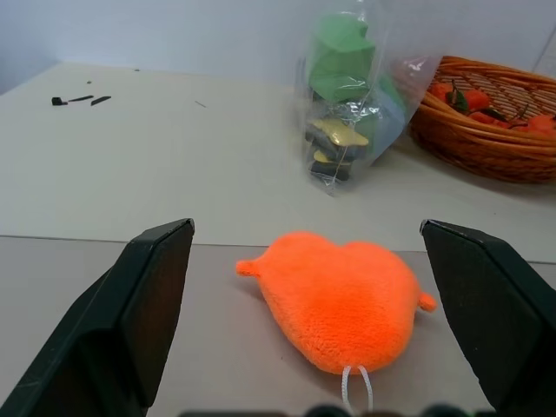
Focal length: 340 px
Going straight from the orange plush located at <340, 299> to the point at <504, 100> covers 49 cm.
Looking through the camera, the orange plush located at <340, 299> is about 17 cm away.
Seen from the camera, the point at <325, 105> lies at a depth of 34 cm.
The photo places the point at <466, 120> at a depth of 33 cm.
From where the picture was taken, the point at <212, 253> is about 22 cm away.
